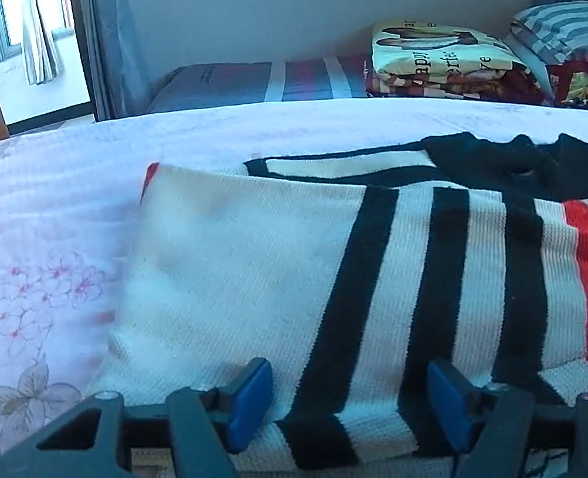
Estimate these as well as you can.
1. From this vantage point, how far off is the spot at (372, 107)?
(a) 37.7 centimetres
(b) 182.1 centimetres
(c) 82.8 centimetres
a
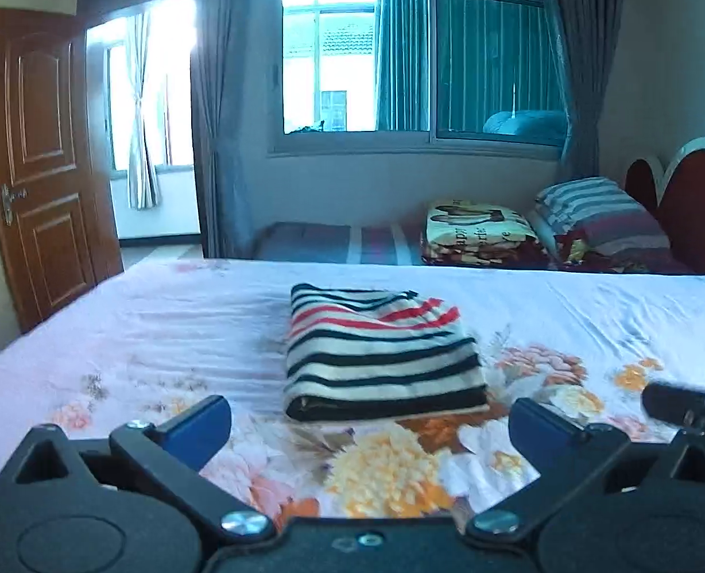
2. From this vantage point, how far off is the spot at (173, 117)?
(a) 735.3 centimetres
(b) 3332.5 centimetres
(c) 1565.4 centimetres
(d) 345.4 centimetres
d
